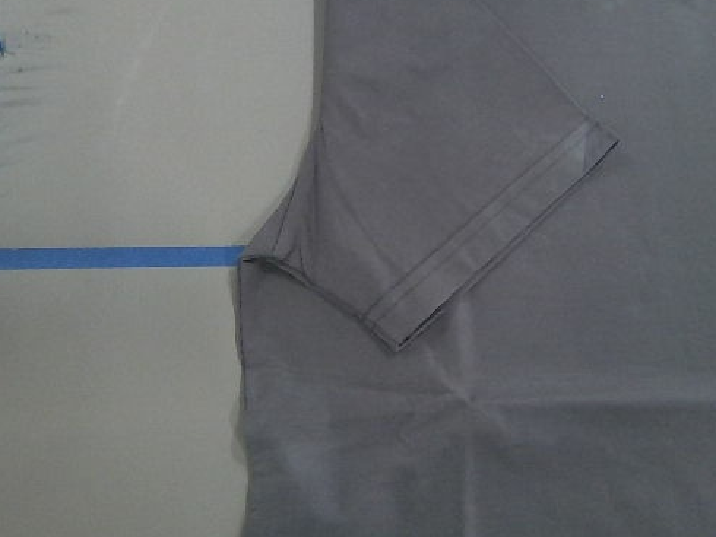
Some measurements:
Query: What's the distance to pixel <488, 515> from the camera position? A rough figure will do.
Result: ~32 centimetres.
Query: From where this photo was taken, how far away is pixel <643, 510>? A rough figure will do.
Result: ~33 centimetres.
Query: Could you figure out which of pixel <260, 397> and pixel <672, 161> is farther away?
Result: Pixel <672, 161>.
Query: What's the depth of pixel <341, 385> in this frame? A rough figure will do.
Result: ~32 centimetres.
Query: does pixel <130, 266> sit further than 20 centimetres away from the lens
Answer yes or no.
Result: Yes.
